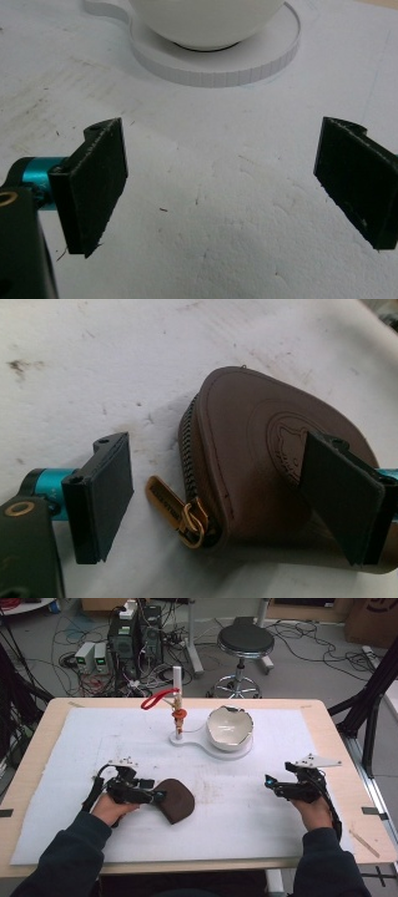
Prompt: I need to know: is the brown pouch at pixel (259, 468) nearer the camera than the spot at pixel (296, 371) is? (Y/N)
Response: Y

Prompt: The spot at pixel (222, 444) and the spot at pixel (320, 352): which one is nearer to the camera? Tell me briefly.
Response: Should be the spot at pixel (222, 444).

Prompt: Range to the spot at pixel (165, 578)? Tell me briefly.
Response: Approximately 9.4cm.

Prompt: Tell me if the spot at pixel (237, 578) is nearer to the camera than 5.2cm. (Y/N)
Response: N

